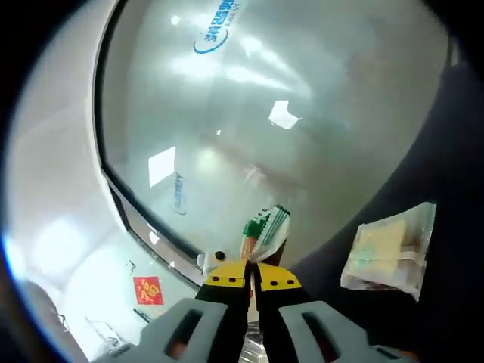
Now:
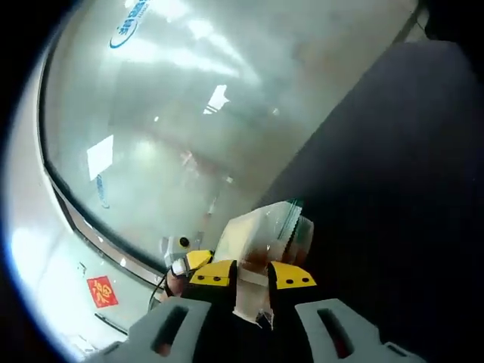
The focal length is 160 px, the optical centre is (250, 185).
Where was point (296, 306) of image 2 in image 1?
on the gripper
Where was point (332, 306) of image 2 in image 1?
on the gripper
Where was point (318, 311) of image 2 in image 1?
on the gripper
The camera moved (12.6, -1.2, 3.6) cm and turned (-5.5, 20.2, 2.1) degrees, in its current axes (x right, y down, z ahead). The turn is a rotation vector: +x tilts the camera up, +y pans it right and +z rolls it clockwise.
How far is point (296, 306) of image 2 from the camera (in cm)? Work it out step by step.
Match in image 1: it moves with the camera, so can't triangulate
Depth ≈ 5.4 cm
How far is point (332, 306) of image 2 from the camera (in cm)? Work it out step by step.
Match in image 1: it moves with the camera, so can't triangulate
Depth ≈ 4.8 cm
